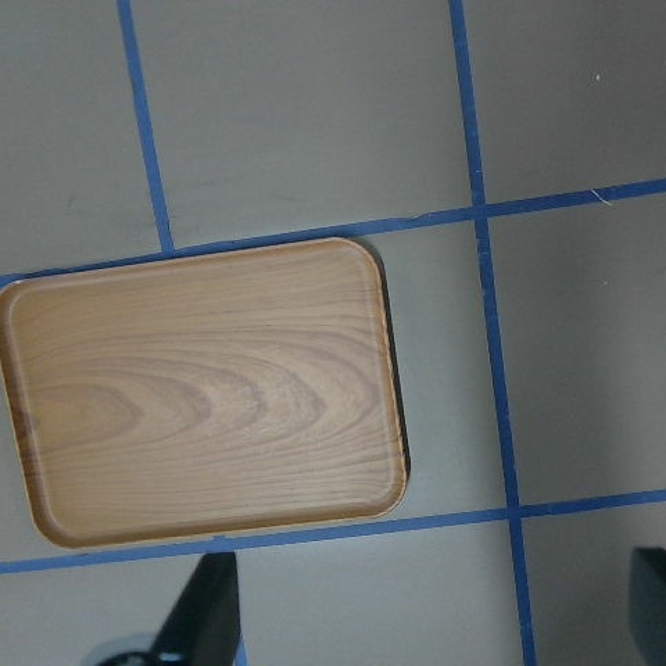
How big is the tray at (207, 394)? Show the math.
True span ~ 31.3 cm
Edge pixels: (13, 422), (392, 372)
Apparent span = sqrt((392 - 13)**2 + (422 - 372)**2) = 382 px
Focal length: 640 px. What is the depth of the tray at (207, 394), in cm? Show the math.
Distance = focal length * true span / apparent span = 640 * 31.3 / 382 = 52.4 cm
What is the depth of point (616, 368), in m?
0.501
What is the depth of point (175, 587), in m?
0.542
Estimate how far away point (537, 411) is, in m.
0.508
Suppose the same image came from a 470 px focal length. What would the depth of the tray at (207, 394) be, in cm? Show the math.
Distance = focal length * true span / apparent span = 470 * 31.3 / 382 = 38.5 cm
